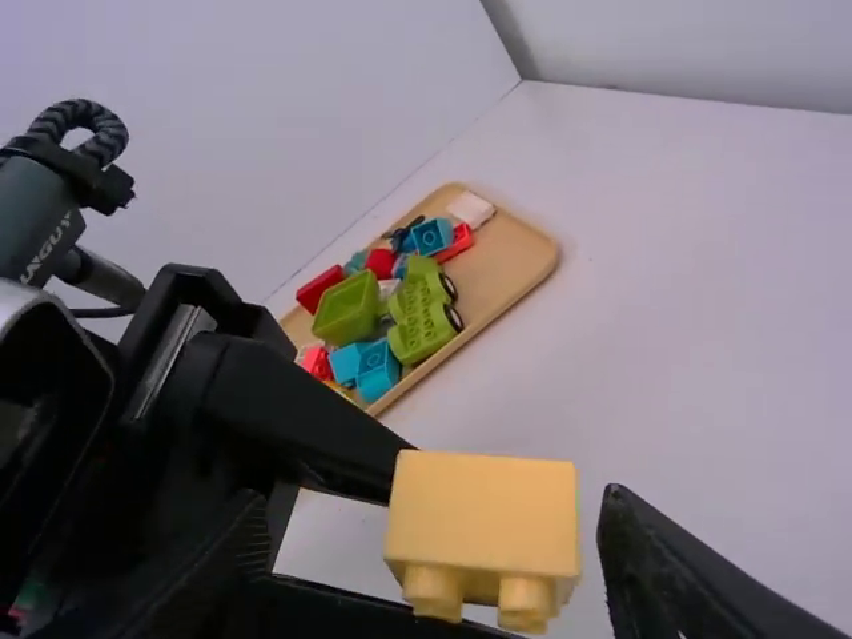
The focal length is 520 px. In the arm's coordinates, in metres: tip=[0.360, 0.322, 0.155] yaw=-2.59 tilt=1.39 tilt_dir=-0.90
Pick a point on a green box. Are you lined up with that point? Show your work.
Green box: pixel (349, 310)
Spot straight below the gripper: (431, 516)
Error right in the image ~ -0.181 m
Error up in the image ~ 0.347 m
Image right, in the arm's axes = (cos(yaw), sin(yaw)) = (cos(-2.59), sin(-2.59)) = (-0.852, -0.524)
Image up, in the arm's axes = (-sin(yaw), cos(yaw)) = (0.524, -0.852)
Move = error right * image right + error up * image up = -0.181 * (-0.852, -0.524) + 0.347 * (0.524, -0.852) = (0.336, -0.201) m
Goal = tip + move = (0.360, 0.322) + (0.336, -0.201) = (0.696, 0.121) m
Distance to move = sqrt(0.336**2 + (-0.201)**2) = 0.392 m
Lined up (within 0.02 m)? 0.392 >= 0.02, so no
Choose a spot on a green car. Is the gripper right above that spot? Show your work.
Green car: pixel (424, 318)
Spot straight below the gripper: (431, 516)
Error right in the image ~ -0.108 m
Error up in the image ~ 0.302 m
Image right, in the arm's axes = (cos(yaw), sin(yaw)) = (cos(-2.59), sin(-2.59)) = (-0.852, -0.524)
Image up, in the arm's axes = (-sin(yaw), cos(yaw)) = (0.524, -0.852)
Move = error right * image right + error up * image up = -0.108 * (-0.852, -0.524) + 0.302 * (0.524, -0.852) = (0.250, -0.201) m
Goal = tip + move = (0.360, 0.322) + (0.250, -0.201) = (0.610, 0.121) m
Distance to move = sqrt(0.250**2 + (-0.201)**2) = 0.321 m
Lined up (within 0.02 m)? 0.321 >= 0.02, so no
